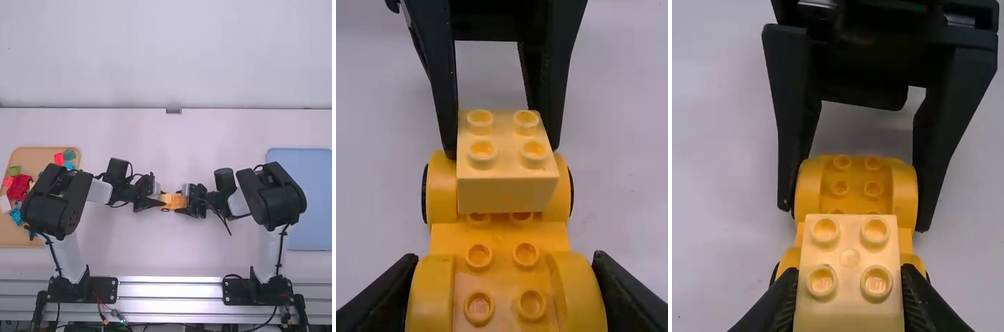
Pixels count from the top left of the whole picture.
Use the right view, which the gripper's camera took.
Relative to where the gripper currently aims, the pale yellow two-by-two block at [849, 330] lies 0.1 centimeters to the left and 0.3 centimeters down.
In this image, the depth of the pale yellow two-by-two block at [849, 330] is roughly 8.2 centimeters.
